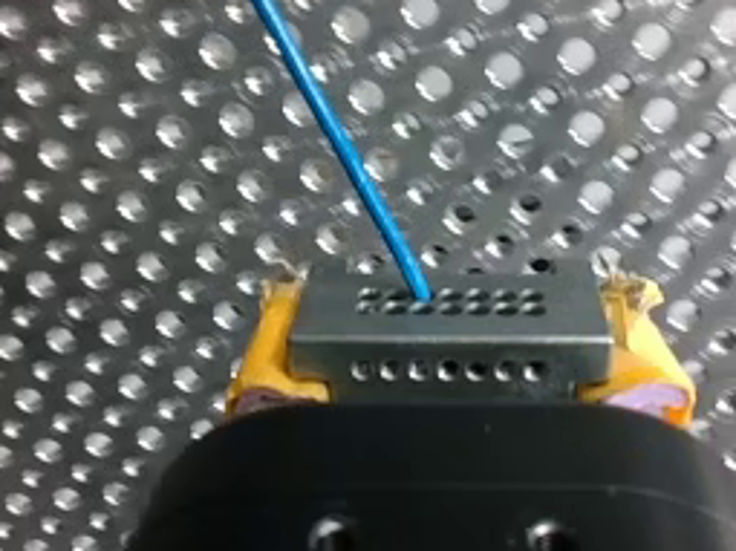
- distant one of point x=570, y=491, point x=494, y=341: point x=494, y=341
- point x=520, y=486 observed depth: 78 millimetres
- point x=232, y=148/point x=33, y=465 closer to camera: point x=232, y=148
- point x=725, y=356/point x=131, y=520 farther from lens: point x=131, y=520
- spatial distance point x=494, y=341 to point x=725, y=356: 166 millimetres
